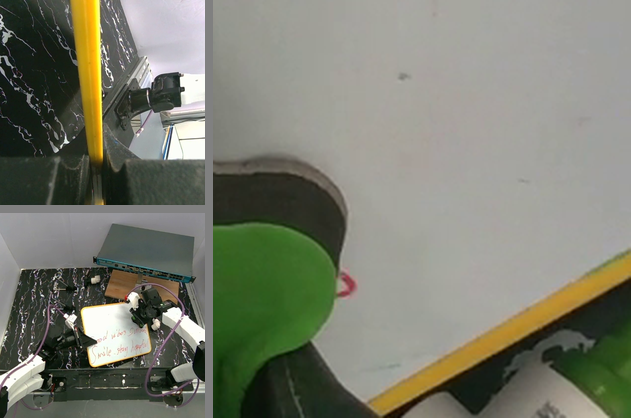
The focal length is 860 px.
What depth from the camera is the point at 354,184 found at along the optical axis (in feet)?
0.441

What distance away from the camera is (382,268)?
0.150 metres

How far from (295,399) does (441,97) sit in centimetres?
4.8

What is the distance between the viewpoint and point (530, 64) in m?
0.124

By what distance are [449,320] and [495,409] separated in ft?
0.311

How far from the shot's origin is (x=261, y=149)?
0.410 feet

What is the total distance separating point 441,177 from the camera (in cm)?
13.7

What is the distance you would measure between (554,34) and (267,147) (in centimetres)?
4.2

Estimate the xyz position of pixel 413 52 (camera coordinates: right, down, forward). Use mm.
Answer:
(-2, -21, 118)

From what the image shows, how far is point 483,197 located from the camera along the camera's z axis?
0.142 metres

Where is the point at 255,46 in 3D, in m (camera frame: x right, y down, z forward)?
(-0.022, -0.021, 0.112)

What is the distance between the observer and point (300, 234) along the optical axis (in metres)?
0.115

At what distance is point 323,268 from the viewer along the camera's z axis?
118 millimetres

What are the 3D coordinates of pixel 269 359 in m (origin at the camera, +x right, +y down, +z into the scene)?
(-0.021, 0.021, 0.117)

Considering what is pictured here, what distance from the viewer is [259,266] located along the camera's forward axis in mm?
115

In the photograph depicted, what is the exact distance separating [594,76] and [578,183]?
0.021 metres
